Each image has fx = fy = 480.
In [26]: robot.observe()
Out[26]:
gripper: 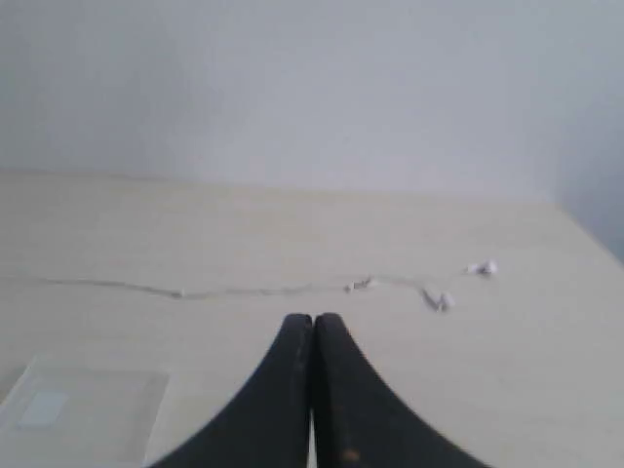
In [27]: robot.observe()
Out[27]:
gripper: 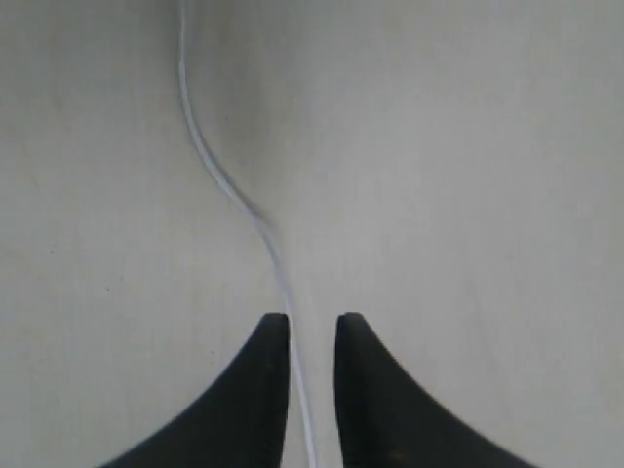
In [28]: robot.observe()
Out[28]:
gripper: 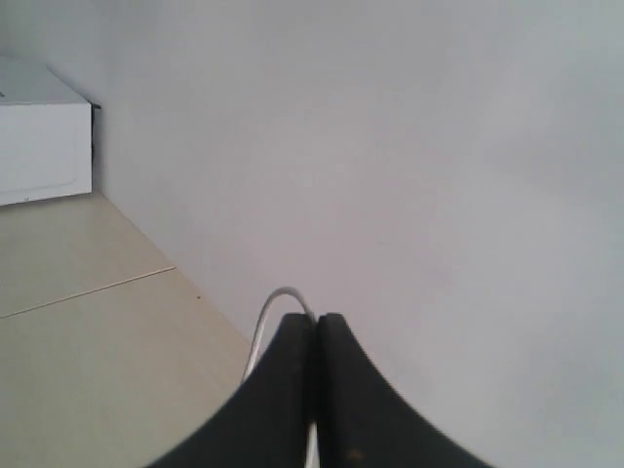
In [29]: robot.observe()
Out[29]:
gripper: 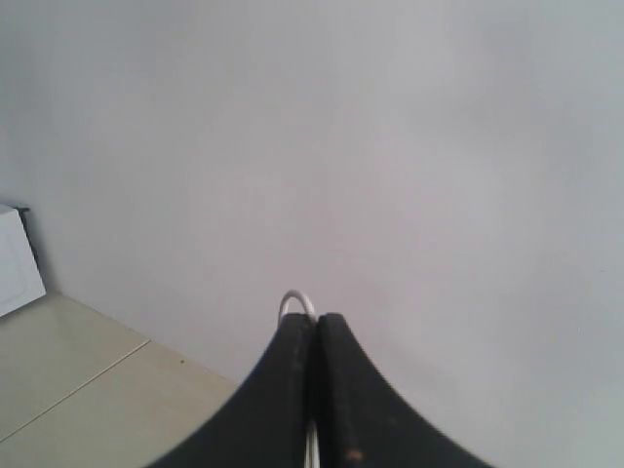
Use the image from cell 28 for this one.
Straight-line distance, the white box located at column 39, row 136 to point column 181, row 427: 81.0cm.
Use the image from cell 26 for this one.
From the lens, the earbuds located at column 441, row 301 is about 49.3cm away.
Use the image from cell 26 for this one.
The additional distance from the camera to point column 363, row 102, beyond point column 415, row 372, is 24.2cm.
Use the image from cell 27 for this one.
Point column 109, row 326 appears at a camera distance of 15.4cm.
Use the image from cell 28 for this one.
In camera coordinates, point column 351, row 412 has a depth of 7.5cm.
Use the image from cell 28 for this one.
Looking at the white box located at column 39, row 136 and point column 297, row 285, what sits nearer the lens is point column 297, row 285.
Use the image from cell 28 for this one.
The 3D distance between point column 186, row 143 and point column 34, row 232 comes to 45.7cm.
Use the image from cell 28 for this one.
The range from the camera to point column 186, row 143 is 95.7cm.
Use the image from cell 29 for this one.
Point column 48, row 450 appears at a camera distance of 82.1cm.
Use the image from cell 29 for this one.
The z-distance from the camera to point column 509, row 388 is 55.6cm.
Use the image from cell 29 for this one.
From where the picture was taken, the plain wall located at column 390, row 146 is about 52.6cm away.
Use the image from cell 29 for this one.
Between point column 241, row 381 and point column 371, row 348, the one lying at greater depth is point column 241, row 381.
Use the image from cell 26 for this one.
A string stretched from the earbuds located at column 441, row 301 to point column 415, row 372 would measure 11.0cm.
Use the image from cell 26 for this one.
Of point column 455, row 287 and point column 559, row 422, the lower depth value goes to point column 559, row 422.
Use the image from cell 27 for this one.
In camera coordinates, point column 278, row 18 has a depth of 18.1cm.
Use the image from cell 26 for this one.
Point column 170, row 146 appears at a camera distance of 68.6cm.
